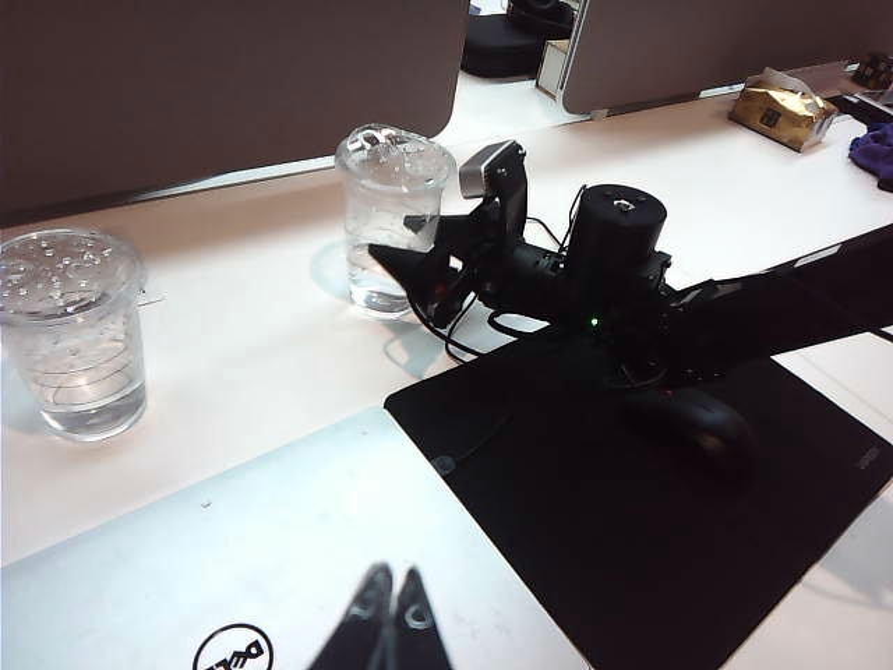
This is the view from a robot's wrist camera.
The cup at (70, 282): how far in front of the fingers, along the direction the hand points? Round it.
28 cm.
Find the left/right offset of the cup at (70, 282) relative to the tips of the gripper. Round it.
22 cm left to line up with the cup at (70, 282).
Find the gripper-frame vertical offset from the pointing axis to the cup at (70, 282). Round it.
The TCP, moving up or down in the tool frame to center on the cup at (70, 282), needs to go 8 cm down.
